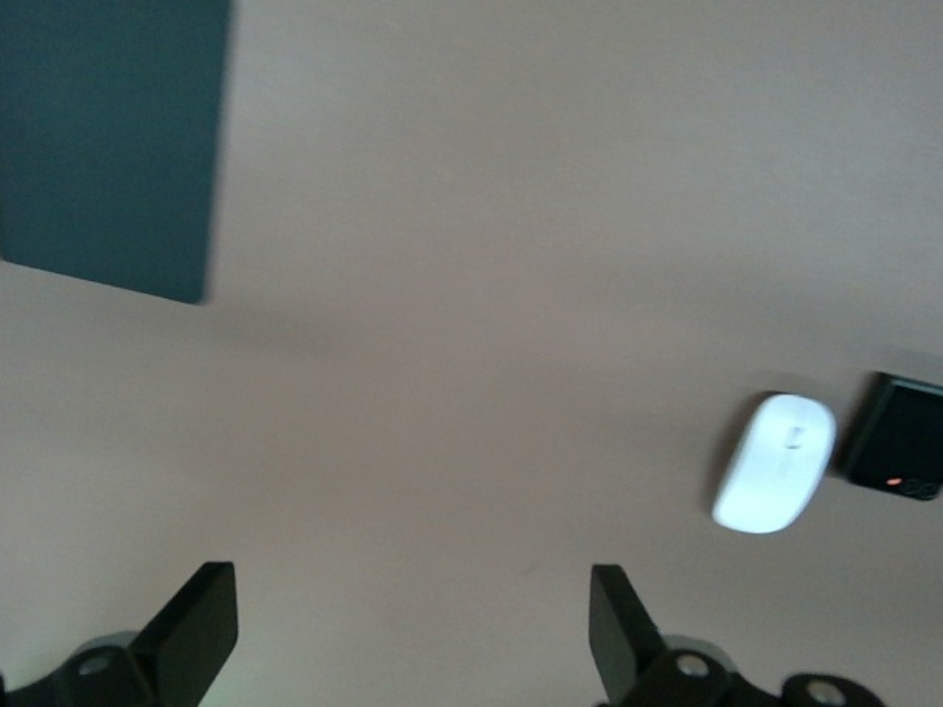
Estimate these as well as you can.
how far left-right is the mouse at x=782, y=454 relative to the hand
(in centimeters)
In the left-right direction, the mouse at x=782, y=454 is displaced from the claw by 24.2 centimeters to the right.

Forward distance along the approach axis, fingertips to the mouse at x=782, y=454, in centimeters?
Looking down the gripper's axis, the fingertips are behind the mouse at x=782, y=454 by 25.4 centimeters.

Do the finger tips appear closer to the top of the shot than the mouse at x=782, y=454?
No.

